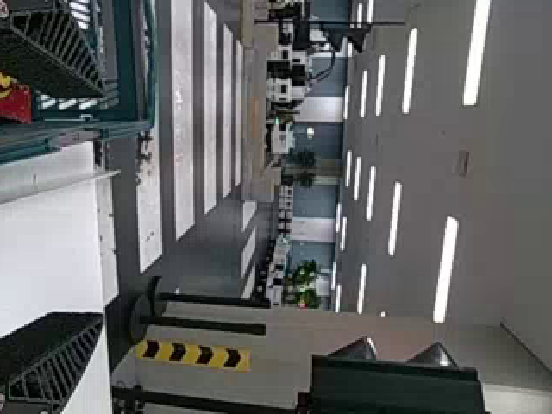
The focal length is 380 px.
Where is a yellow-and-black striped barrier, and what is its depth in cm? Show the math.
Position in the image: (195, 356)
Opposite edges: (136, 348), (249, 361)
Size in pixels = √((249 − 136)² + (361 − 348)²) = 114 px
Actual size ≈ 77.7 cm
Depth = focal length × actual size / size in pixels = 380 × 77.7 / 114 = 259.0 cm
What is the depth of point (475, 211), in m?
3.447
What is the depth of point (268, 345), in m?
2.586
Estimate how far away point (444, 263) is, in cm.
402.0
